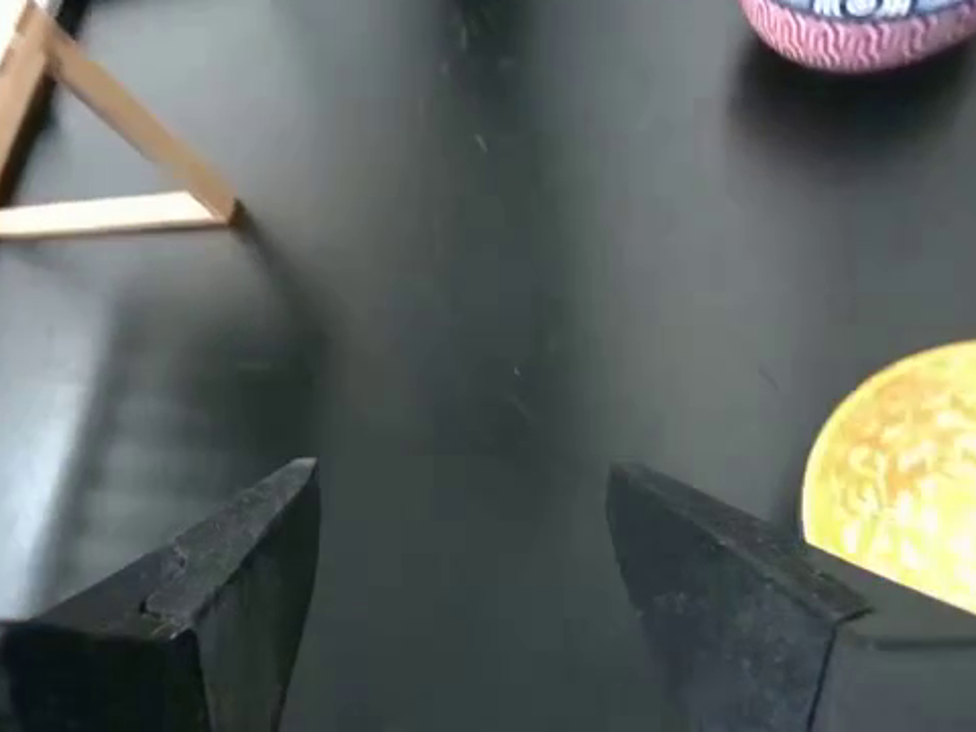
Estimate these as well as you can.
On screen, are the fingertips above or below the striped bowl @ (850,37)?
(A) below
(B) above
A
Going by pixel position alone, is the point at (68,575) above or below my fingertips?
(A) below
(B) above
A
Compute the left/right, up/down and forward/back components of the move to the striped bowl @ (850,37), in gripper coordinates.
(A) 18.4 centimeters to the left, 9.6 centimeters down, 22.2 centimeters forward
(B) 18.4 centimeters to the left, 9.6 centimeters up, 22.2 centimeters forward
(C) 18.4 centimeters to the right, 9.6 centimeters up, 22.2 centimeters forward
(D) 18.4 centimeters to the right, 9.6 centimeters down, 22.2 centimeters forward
C
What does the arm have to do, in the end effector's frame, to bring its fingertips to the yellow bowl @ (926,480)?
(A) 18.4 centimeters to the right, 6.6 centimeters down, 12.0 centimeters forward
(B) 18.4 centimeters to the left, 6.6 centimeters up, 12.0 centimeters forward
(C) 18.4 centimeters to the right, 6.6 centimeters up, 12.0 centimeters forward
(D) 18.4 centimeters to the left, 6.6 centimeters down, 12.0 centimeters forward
A
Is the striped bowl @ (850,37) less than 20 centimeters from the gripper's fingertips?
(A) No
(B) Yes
A
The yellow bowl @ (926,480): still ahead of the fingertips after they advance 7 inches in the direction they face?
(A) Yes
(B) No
B
